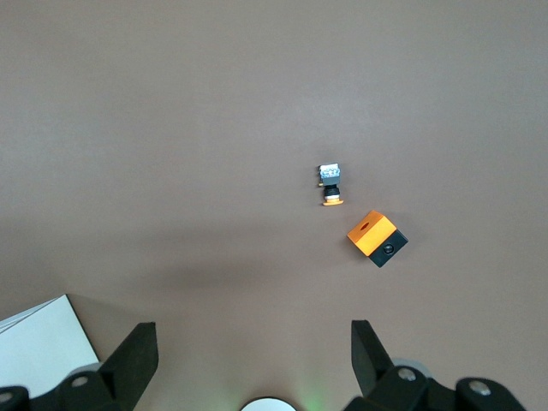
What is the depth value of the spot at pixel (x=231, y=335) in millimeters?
687

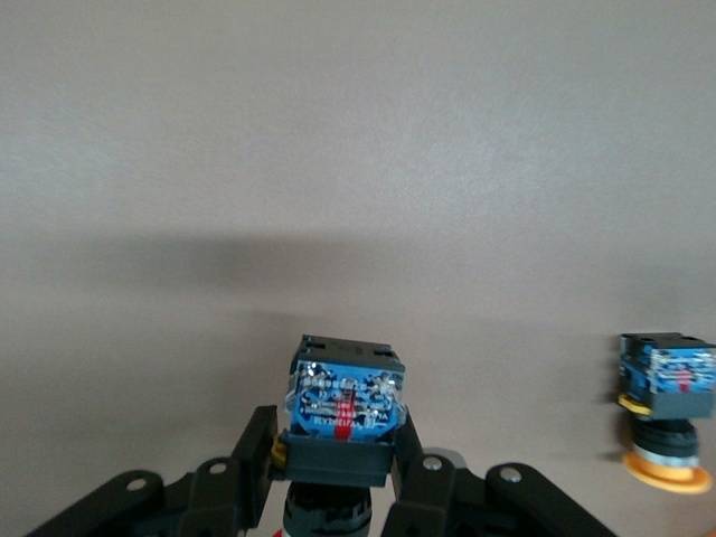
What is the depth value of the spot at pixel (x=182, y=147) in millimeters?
227

